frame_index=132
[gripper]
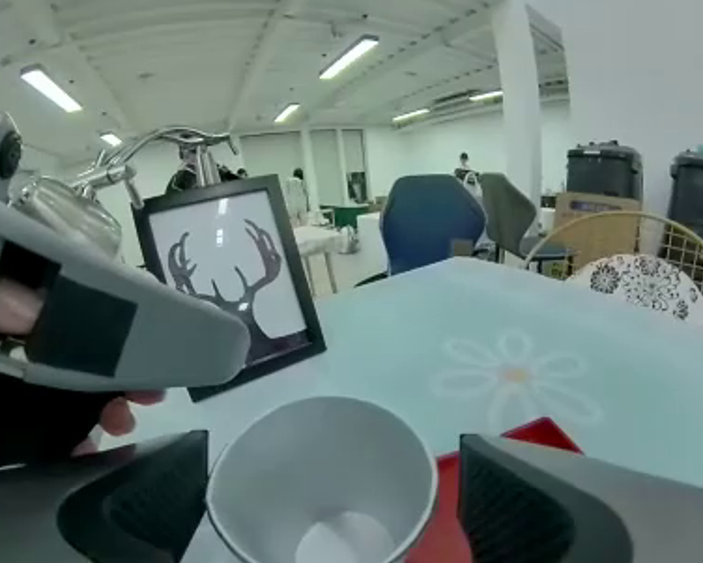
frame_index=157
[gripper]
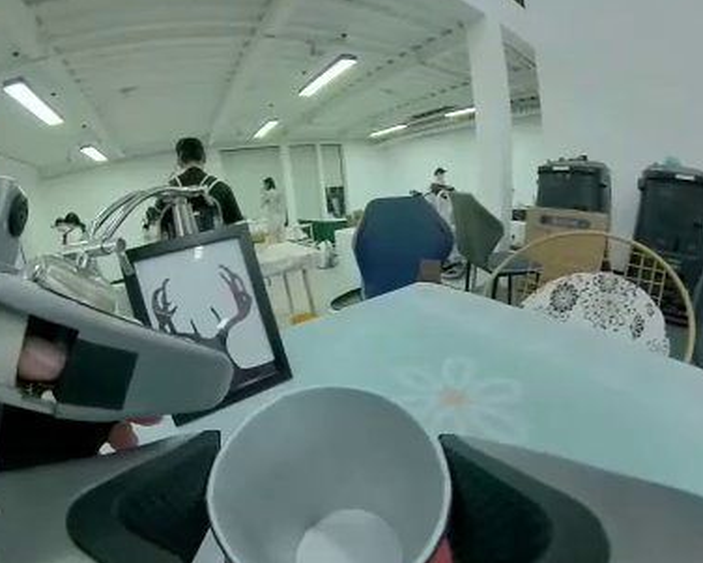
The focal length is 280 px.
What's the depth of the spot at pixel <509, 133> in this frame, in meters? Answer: 2.09 meters
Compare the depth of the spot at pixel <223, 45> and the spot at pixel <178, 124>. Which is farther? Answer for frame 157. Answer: the spot at pixel <178, 124>
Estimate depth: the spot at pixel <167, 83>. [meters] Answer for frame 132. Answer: 2.83 meters
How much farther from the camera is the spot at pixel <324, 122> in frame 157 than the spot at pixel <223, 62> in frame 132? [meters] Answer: 2.06 meters
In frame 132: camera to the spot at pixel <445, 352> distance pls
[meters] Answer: 0.28 meters
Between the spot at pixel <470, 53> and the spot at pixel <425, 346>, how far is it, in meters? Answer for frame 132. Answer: 4.38 meters
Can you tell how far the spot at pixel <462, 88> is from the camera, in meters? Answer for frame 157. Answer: 3.88 meters
